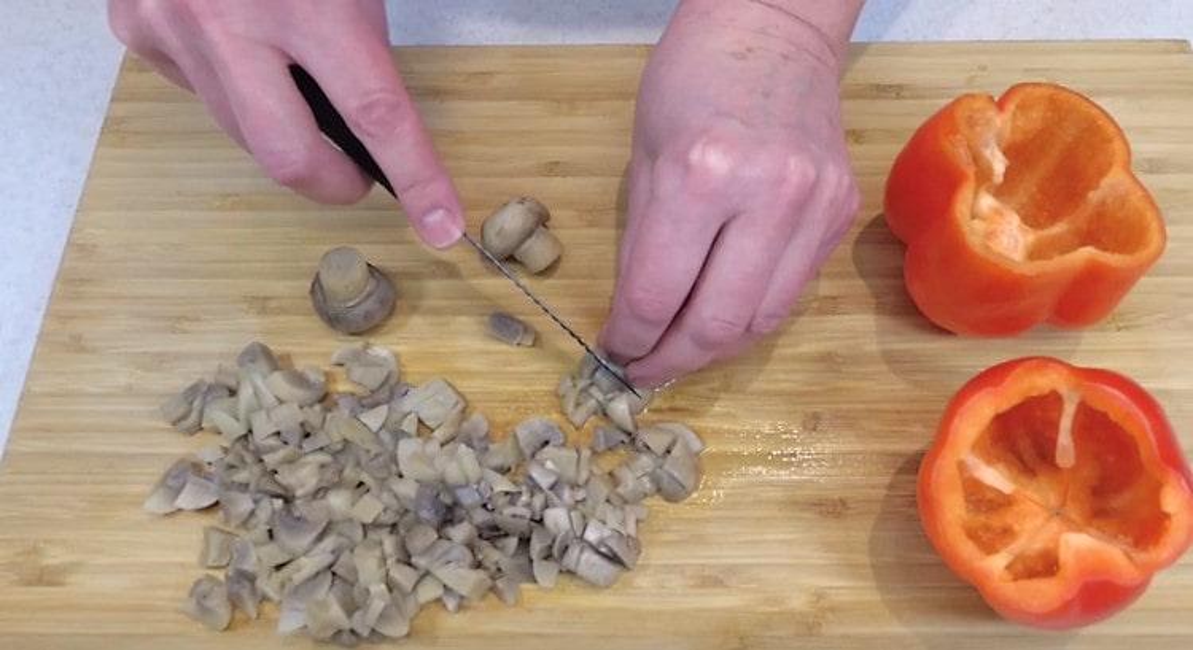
What gripper opening do I need for the hollowed bell pepper at pixel (1020, 212)? Roughly is fine.
9 cm
Planning a pinch grasp: is the whole mushroom at pixel (350, 291) narrower than the 6 cm finger gap? (yes/no)
yes
What distance is the hollowed bell pepper at pixel (1020, 212) from the camera at? Roughly is fine.
63 cm
